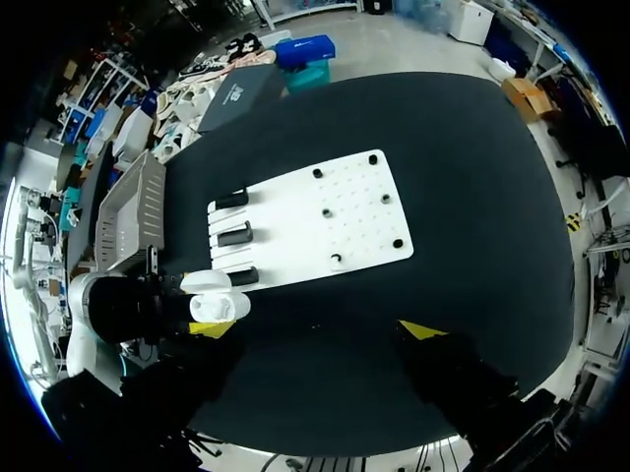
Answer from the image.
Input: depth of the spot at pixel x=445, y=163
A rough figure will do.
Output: 0.25m
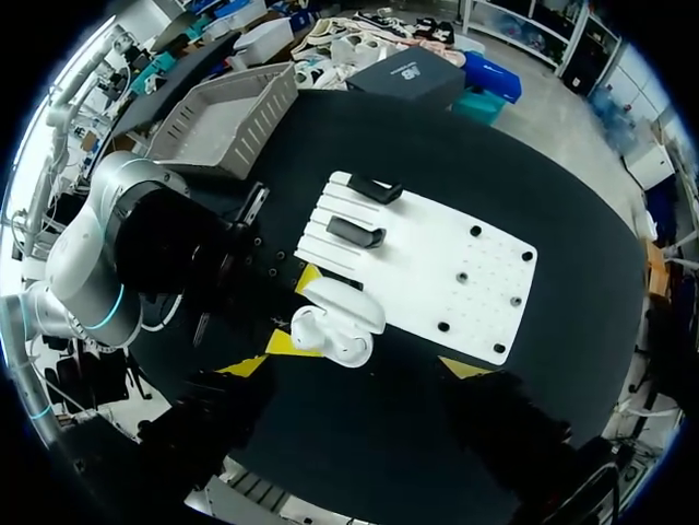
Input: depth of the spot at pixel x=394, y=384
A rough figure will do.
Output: 0.25m
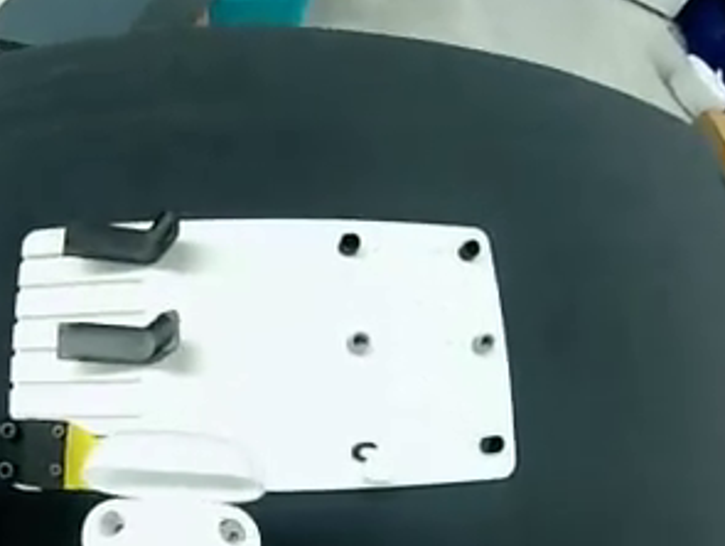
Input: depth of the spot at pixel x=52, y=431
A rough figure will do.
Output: 0.12m
